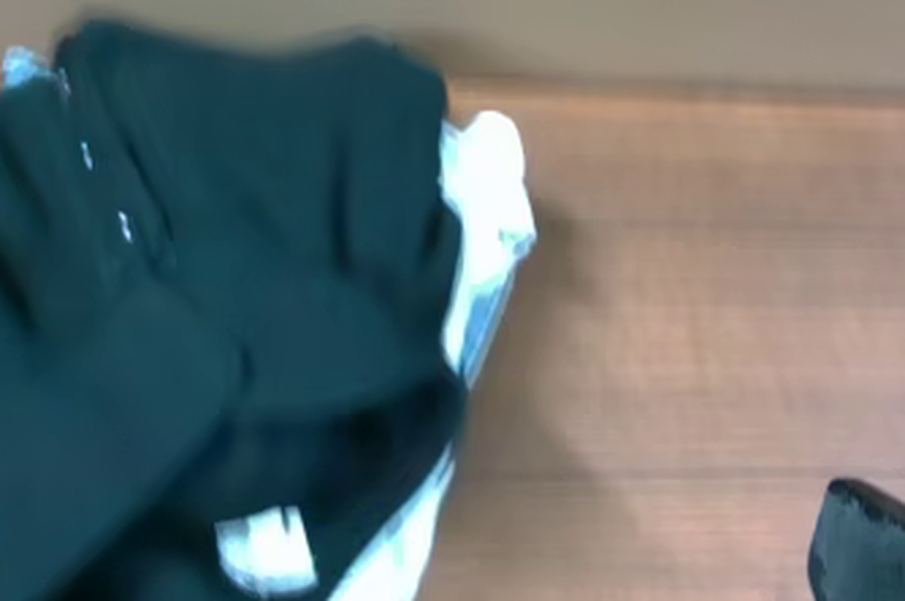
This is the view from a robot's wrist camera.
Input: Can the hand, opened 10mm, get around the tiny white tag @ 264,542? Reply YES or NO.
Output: NO
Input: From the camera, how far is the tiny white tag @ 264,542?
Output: 298mm
